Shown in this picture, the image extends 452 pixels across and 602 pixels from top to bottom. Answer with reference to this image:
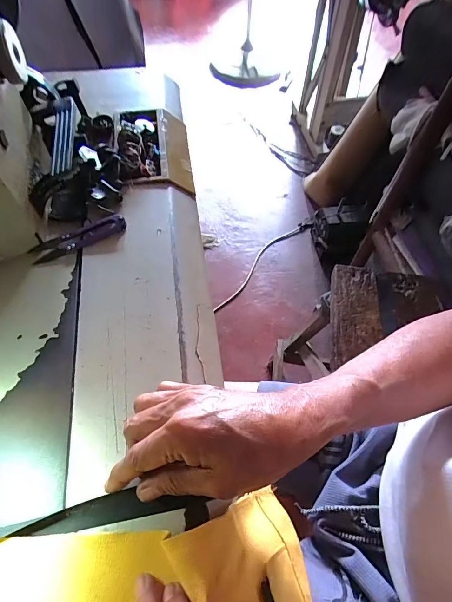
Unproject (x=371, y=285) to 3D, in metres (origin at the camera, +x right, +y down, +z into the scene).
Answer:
(0.305, -0.025, 0.740)

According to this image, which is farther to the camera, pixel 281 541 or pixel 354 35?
pixel 354 35

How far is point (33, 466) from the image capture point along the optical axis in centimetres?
23.8

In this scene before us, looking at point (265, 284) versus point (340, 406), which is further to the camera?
point (265, 284)

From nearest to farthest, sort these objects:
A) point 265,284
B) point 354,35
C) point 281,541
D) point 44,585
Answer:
1. point 44,585
2. point 281,541
3. point 265,284
4. point 354,35

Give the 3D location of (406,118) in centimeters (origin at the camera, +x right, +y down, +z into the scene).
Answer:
(41.2, -40.5, 86.9)

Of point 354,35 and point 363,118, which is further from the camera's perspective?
point 354,35

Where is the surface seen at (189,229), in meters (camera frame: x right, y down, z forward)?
(-0.043, -0.078, 0.412)

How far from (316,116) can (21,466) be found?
187.3cm

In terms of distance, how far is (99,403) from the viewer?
26.9 cm

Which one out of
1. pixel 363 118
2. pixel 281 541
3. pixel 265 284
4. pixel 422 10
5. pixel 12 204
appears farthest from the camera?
pixel 265 284

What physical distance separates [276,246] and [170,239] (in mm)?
1116

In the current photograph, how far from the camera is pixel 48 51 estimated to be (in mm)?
1131

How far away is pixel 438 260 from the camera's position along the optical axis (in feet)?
2.59

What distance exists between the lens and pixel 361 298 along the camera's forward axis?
716mm

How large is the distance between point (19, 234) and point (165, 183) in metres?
0.17

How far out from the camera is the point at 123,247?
37.2 cm

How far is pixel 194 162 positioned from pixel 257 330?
1.26 metres

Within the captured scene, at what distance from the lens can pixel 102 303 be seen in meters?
0.33

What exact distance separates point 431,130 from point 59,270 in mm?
788

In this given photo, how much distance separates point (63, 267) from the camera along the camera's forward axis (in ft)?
1.16

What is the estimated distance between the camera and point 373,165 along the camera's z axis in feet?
4.42

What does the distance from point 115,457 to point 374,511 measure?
271mm
